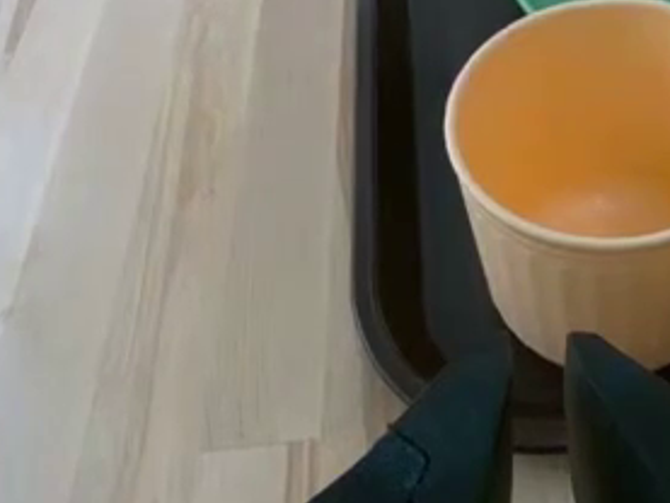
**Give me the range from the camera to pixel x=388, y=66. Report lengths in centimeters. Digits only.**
33.4

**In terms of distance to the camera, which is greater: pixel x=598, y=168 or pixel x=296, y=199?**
pixel x=296, y=199

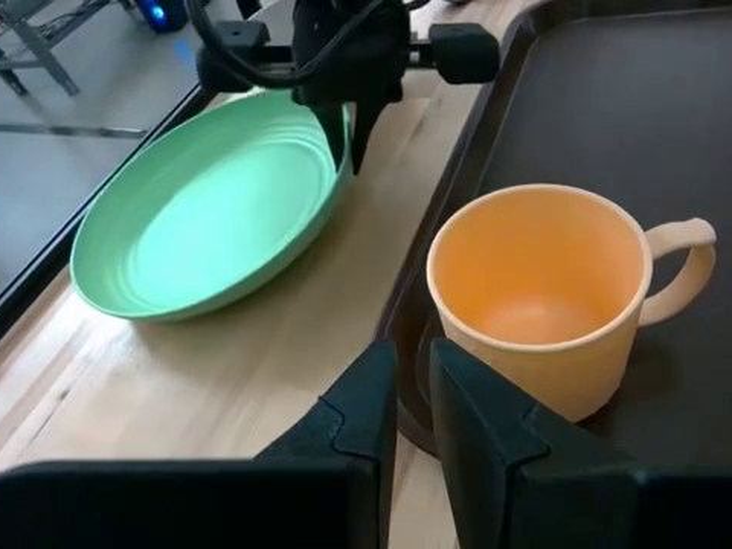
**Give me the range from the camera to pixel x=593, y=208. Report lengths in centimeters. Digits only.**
21.3

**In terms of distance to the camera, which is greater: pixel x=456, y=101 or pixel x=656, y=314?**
pixel x=456, y=101

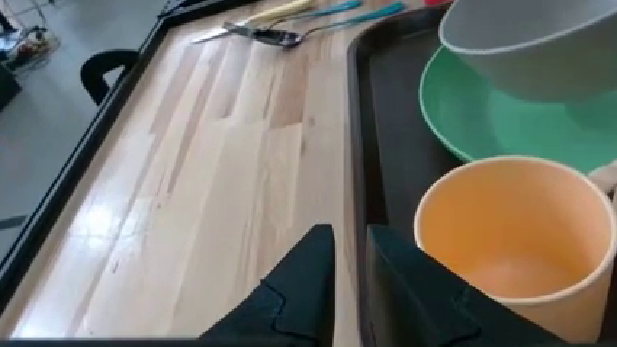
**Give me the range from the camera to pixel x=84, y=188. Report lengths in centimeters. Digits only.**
54.3

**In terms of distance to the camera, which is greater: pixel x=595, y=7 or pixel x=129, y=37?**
pixel x=129, y=37

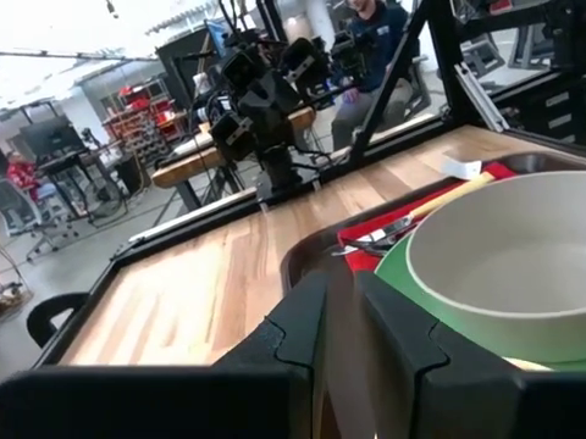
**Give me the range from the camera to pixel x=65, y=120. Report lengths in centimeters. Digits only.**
489.1

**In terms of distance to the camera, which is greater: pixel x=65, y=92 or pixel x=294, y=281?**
pixel x=65, y=92

